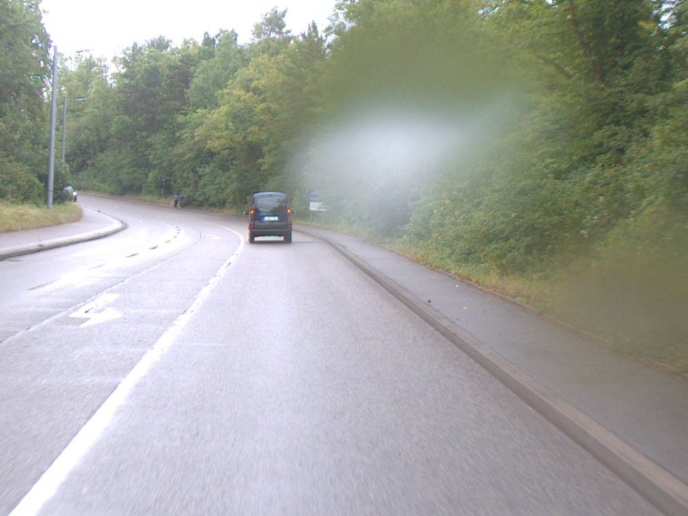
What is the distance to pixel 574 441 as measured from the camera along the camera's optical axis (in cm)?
742

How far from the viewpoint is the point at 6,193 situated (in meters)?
49.8

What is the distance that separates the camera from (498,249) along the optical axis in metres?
20.9

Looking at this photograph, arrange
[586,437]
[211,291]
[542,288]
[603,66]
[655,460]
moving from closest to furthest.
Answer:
[655,460]
[586,437]
[542,288]
[211,291]
[603,66]

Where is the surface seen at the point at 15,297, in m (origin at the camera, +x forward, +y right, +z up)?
(17.85, -5.17, -0.59)

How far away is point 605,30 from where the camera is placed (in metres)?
22.0

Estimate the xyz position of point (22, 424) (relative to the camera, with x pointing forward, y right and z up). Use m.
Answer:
(7.72, -2.17, -1.07)

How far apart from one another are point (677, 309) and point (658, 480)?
511cm

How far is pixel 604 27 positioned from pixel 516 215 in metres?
4.06

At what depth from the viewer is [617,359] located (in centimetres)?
1069

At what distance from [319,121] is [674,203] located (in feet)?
204

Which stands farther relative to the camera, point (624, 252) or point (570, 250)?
point (570, 250)

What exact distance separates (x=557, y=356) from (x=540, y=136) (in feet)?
42.4

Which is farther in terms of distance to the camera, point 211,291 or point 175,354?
point 211,291

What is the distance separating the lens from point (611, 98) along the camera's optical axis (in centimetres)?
2155

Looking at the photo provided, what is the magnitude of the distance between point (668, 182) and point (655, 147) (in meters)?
2.93

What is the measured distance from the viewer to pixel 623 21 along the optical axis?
2108 cm

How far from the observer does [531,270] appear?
20314mm

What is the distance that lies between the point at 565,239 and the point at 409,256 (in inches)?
408

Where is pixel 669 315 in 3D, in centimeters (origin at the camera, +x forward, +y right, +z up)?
(1067, 299, -49)

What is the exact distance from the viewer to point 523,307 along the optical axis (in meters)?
15.6

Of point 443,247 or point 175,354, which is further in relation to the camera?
point 443,247

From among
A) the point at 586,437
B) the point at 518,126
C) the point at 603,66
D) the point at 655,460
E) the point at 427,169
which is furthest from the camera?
the point at 427,169
